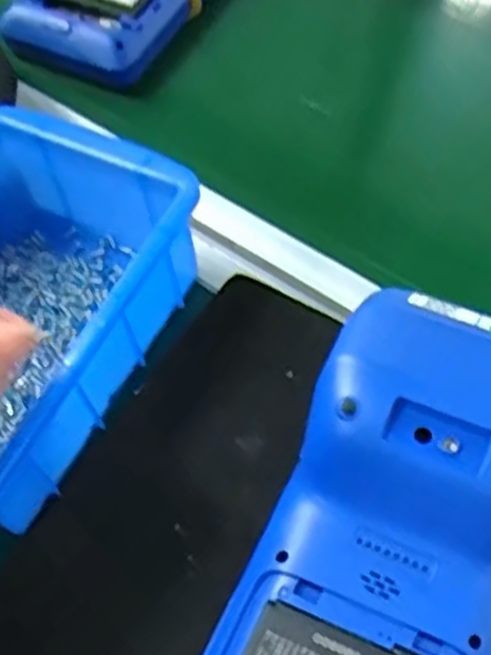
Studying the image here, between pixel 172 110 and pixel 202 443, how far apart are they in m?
0.23

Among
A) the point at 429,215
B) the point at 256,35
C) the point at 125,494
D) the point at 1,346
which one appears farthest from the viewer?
the point at 429,215

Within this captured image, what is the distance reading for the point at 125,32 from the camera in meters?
0.41

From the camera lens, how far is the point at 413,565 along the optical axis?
23.5cm

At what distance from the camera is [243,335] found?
0.31 metres

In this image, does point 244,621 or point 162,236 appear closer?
point 244,621

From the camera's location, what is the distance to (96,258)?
0.34 m

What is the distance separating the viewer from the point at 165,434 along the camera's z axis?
295 mm

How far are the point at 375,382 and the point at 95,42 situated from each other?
252mm

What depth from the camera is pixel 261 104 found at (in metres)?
0.78

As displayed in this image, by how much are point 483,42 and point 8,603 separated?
71.3cm

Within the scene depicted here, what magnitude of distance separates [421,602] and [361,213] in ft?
2.21

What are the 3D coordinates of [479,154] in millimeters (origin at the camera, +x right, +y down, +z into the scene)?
(245, -178, 859)

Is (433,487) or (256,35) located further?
(256,35)

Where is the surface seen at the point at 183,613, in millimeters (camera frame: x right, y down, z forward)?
(-20, 94, 255)

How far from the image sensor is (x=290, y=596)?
0.24 metres

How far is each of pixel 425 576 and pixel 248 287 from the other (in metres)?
0.14

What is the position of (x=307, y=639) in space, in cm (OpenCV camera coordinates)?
(1.9, 9.3, 23.1)

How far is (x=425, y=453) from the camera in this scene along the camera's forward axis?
22.9 cm

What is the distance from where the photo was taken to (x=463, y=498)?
8.96 inches

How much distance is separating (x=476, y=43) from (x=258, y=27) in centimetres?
21.9

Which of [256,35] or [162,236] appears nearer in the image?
[162,236]

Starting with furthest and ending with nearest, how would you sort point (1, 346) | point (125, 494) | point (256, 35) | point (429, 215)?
point (429, 215) > point (256, 35) > point (125, 494) > point (1, 346)
